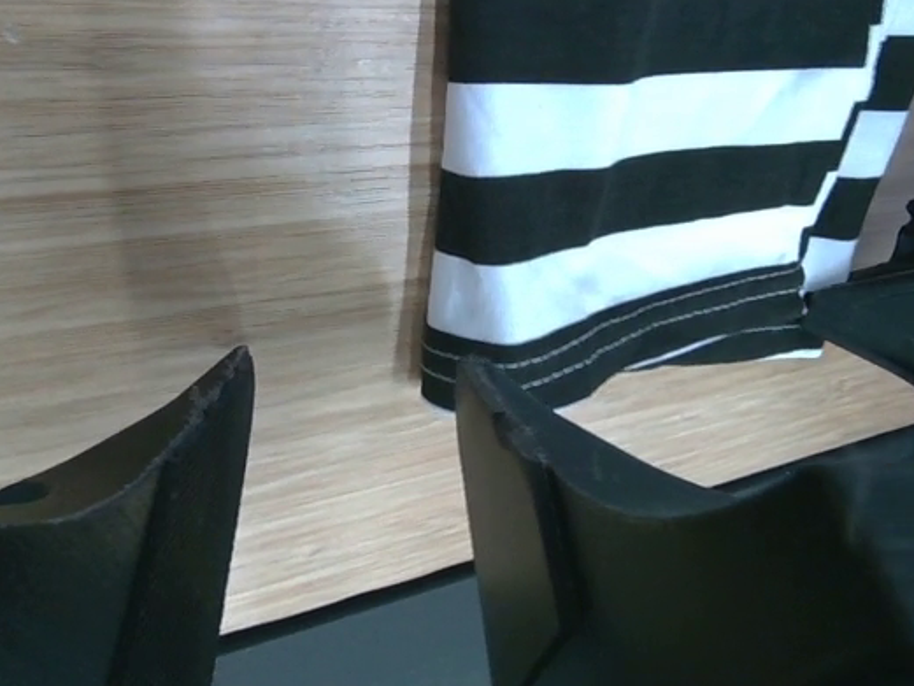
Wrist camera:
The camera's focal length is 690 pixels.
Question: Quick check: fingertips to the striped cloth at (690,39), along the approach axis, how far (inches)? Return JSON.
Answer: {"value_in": 2.5}

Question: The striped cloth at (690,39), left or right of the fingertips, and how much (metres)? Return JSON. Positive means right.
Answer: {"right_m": 0.078}

